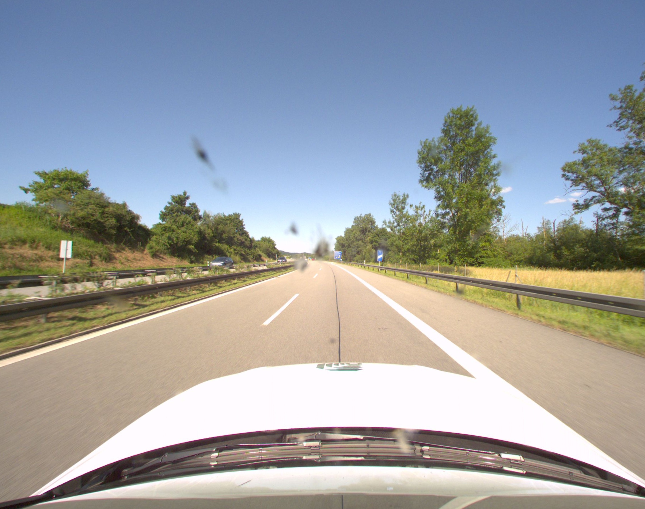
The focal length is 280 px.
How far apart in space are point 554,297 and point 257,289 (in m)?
12.6

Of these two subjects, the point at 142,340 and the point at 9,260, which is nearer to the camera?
the point at 142,340

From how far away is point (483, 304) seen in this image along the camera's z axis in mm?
8507

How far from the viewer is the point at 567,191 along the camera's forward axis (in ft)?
113

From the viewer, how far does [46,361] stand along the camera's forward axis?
4.63 m

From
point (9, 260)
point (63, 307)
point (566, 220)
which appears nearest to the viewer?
point (63, 307)

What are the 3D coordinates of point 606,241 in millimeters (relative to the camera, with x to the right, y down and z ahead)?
(40269, -1802, 37605)

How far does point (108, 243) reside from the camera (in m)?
33.4

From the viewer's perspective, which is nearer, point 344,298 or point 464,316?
point 464,316

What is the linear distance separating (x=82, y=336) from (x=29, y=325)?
3.55ft

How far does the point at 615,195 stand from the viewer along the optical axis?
31.8 m

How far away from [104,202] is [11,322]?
37.0 meters

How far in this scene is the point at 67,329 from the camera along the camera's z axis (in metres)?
6.10

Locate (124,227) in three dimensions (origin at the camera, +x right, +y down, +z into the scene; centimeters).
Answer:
(-2475, -337, 3640)

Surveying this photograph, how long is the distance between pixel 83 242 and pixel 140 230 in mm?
13539

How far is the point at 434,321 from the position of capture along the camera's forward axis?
20.7 ft

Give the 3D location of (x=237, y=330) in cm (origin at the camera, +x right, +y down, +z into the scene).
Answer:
(-186, 165, 622)

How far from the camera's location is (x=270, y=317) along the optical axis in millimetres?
7472

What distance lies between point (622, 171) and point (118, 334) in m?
47.2

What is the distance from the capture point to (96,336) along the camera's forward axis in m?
6.11

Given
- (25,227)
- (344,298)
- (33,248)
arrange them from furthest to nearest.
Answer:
(25,227) > (33,248) > (344,298)

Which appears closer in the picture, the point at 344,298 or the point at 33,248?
the point at 344,298

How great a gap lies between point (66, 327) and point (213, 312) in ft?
10.4
